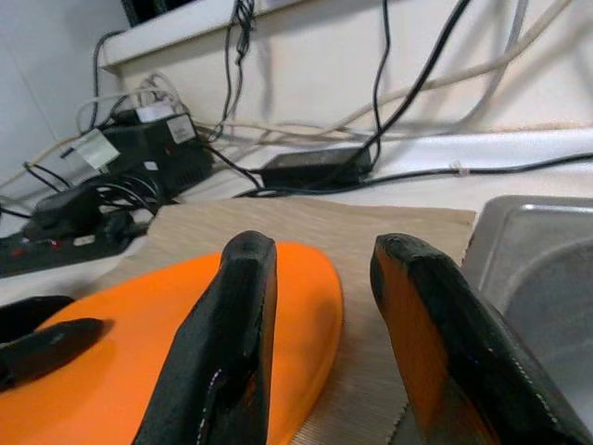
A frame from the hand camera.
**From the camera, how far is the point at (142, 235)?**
around 45.5 centimetres

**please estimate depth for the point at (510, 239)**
around 26.8 centimetres

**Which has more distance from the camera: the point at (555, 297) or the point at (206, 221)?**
the point at (206, 221)

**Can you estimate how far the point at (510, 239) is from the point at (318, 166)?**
around 22.2 centimetres

